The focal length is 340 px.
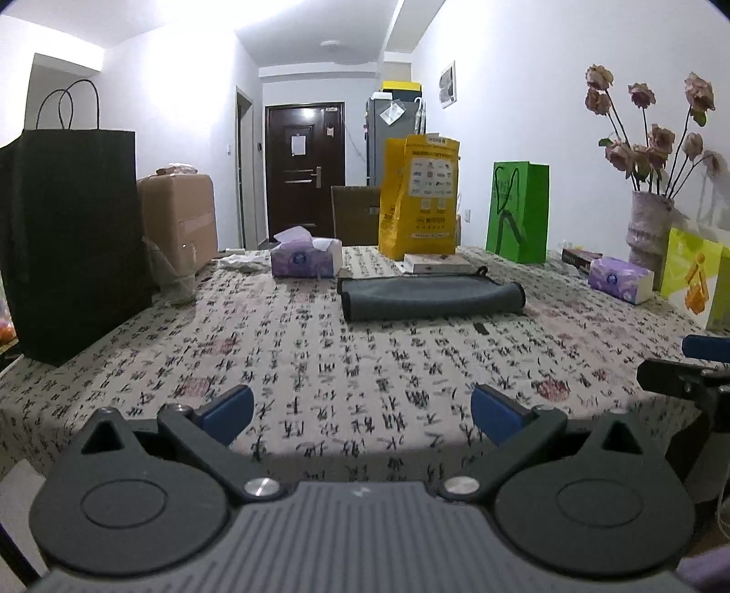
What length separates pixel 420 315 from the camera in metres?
0.49

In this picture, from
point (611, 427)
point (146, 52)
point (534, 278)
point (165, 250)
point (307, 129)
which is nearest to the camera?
point (611, 427)

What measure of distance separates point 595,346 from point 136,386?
58.2 centimetres

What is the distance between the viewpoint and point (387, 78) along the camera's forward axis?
3401mm

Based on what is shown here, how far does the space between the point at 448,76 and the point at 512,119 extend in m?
1.10

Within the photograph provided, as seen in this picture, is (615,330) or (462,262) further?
(462,262)

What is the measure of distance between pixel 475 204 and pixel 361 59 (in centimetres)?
326.2

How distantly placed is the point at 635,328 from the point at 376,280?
0.48 m

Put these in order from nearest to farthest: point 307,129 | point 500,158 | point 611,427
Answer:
point 611,427 < point 500,158 < point 307,129

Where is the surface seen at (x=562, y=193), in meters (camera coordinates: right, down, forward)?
(0.803, -0.450, 1.152)

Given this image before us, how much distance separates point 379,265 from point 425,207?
0.18 meters

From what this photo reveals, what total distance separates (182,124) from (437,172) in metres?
2.82

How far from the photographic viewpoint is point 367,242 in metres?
1.53

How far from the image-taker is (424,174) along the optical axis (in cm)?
74.0

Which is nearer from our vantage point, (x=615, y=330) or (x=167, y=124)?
(x=615, y=330)

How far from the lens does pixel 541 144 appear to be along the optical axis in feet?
4.05

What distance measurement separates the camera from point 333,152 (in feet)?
14.93

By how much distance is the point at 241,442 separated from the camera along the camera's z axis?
253mm

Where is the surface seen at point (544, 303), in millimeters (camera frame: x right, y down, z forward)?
(327, -3, 553)

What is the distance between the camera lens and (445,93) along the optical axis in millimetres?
2307

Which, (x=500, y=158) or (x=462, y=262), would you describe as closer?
(x=462, y=262)

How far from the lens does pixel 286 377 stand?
1.136ft

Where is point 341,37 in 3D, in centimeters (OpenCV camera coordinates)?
(-24.9, -311.6, 306.4)
